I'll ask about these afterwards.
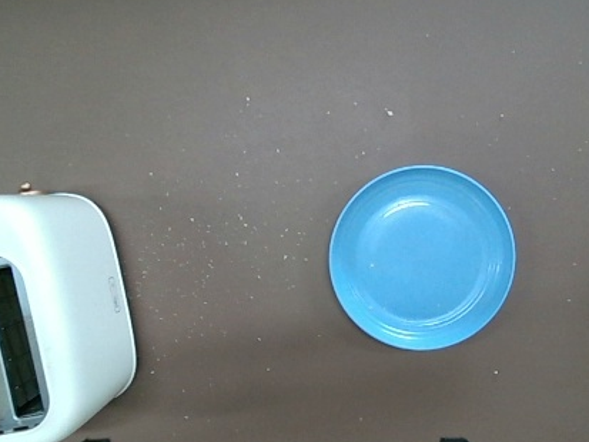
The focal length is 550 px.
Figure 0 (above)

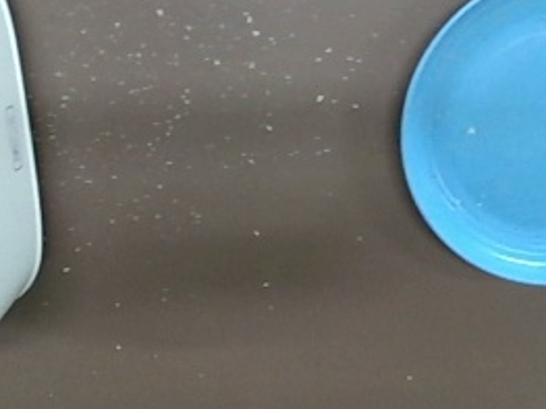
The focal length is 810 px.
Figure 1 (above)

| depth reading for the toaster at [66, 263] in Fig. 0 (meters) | 0.491 |
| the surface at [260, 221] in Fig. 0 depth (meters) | 0.613 |
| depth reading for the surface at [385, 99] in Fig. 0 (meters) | 0.602 |
